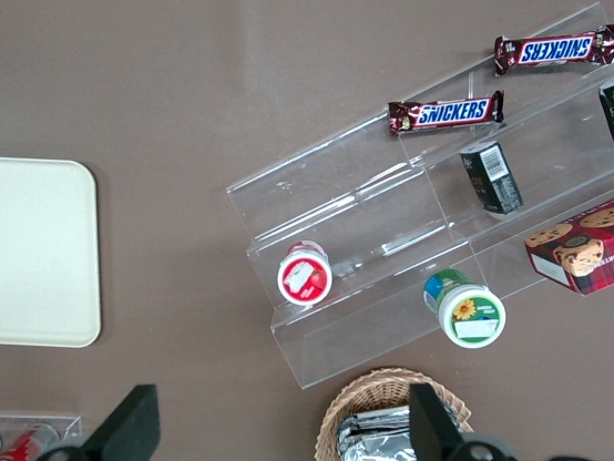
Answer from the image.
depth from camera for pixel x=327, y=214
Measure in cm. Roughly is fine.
Roughly 57 centimetres from the viewpoint.

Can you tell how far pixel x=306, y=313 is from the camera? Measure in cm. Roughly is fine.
Pixel x=306, y=313 sits about 49 centimetres away.

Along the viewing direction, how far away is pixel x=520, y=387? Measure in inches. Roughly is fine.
It's roughly 24 inches from the lens.

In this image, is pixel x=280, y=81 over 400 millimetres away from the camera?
yep

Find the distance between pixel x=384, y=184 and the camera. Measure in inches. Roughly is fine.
The camera is 22 inches from pixel x=384, y=184.

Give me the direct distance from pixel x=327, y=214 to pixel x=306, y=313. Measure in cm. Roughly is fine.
It's about 14 centimetres.

